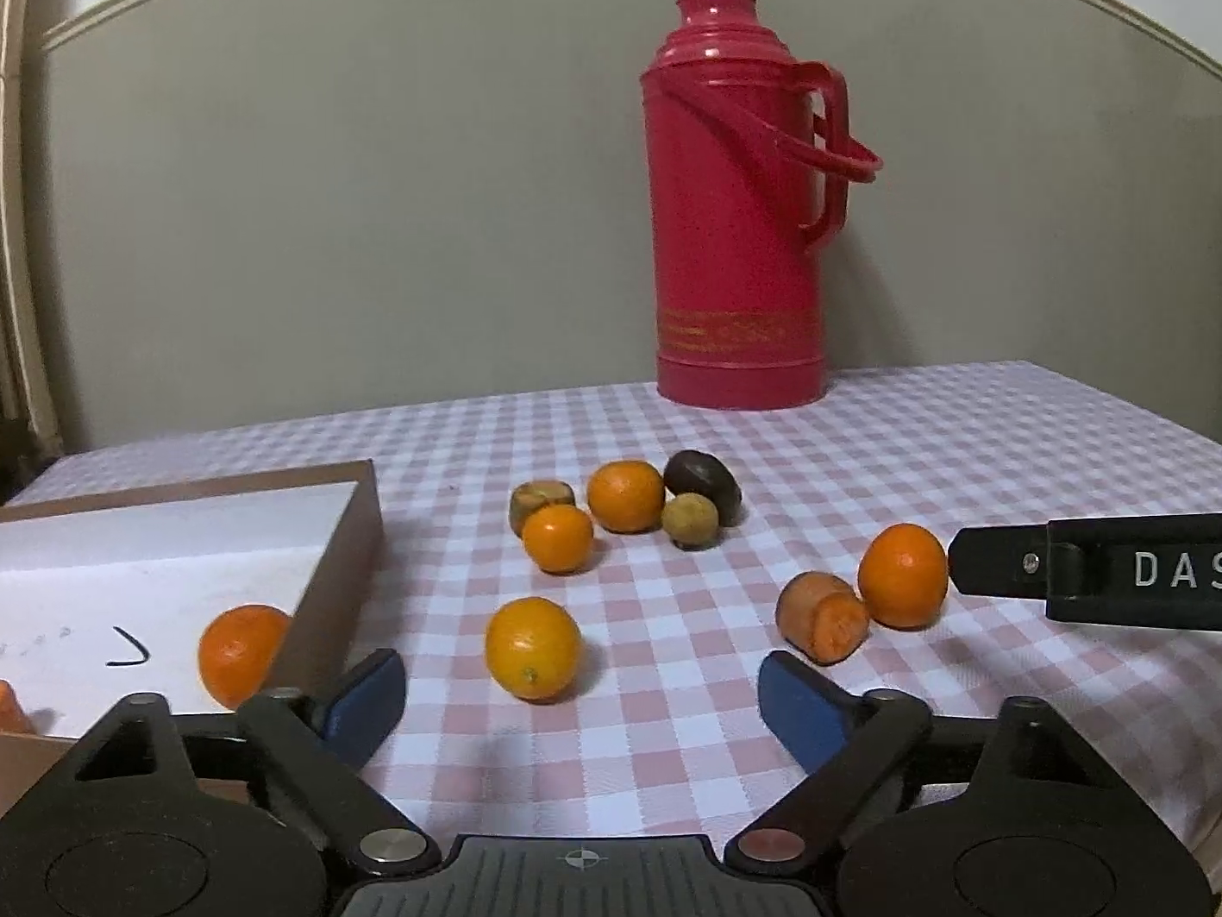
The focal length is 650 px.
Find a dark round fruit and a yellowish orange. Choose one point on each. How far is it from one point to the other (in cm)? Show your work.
Dark round fruit: at (702, 478), depth: about 30.3 cm
Yellowish orange: at (531, 648), depth: about 19.8 cm
Difference across the image: about 9.3 cm
Depth difference = 30.3 - 19.8 = 10.5 cm
Straight-line distance = sqrt(difference across the image^2 + depth difference^2) = sqrt(9.3^2 + 10.5^2) = 14.0 cm
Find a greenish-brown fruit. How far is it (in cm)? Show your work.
Position in the image: (691, 521)
Edge pixels: (661, 521), (719, 521)
Apparent span = 719 - 661 = 58 px
Real span: about 2.7 cm
Depth = focal length * real span / apparent span = 650 * 2.7 / 58 = 30.3 cm
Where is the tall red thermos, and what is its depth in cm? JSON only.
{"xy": [734, 236], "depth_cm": 45.1}
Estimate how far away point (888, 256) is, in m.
0.59
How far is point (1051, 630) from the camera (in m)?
0.20
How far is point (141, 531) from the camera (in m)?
0.31
